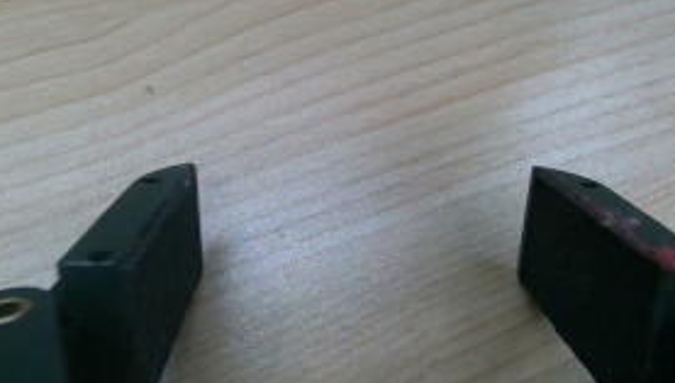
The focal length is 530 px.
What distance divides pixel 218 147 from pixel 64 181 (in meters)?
0.035

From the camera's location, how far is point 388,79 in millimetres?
133

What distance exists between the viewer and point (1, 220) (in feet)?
0.366

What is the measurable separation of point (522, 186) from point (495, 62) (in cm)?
3.6

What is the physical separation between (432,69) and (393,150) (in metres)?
0.027

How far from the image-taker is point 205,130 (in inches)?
4.90

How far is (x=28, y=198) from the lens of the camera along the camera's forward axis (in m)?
0.114

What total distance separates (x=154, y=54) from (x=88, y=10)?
0.085 ft

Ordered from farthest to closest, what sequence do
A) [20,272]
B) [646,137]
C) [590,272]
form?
1. [646,137]
2. [20,272]
3. [590,272]

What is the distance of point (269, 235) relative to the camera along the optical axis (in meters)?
0.113

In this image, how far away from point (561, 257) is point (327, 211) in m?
0.049

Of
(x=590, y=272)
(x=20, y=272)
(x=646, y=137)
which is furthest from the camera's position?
(x=646, y=137)

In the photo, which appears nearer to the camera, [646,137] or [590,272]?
[590,272]

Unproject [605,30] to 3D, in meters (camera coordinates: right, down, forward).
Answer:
(0.072, -0.043, 0.144)

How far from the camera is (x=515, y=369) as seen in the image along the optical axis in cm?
10.3

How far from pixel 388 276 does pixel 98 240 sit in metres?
0.060

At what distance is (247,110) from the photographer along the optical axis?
127 millimetres

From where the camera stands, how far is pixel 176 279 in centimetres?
8.0

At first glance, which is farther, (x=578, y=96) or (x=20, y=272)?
(x=578, y=96)

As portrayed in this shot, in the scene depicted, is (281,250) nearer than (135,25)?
Yes

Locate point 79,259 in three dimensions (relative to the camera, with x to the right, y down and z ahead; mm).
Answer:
(-31, 8, 63)

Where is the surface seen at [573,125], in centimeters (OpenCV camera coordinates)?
(5.7, -1.6, 12.9)

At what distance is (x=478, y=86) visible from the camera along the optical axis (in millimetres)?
134
